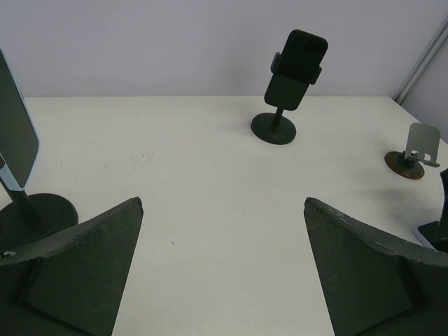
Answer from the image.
If you want to line up with the mounted phone at pixel x=15, y=139, is it a left or a right move?
a) left
b) right
a) left
